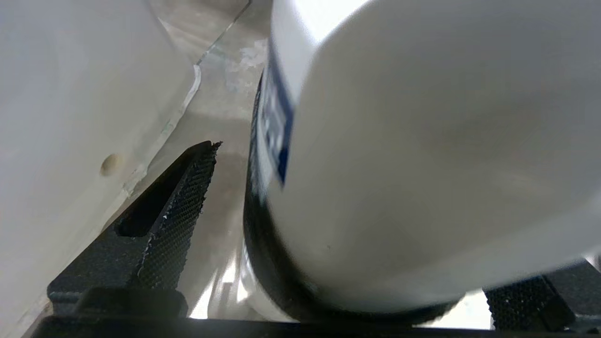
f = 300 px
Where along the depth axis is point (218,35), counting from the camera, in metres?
It's about 0.349 m away.
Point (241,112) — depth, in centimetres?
31.1 cm.
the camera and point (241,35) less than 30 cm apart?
nope
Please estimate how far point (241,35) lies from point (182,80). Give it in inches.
Around 4.6 in.
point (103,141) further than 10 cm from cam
yep
